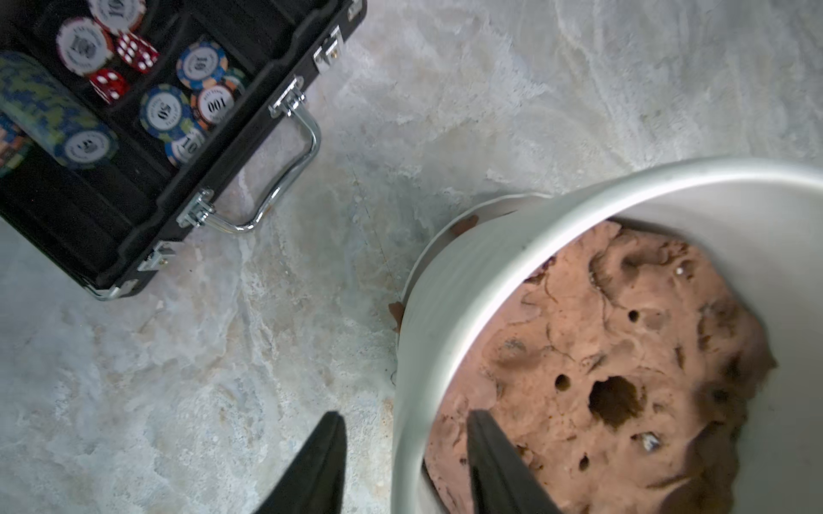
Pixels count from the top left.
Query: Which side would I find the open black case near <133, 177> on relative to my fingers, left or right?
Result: Left
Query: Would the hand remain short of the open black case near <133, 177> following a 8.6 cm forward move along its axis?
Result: Yes
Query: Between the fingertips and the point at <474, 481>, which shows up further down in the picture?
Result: The point at <474, 481>
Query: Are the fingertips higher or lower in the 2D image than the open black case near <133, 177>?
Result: Lower
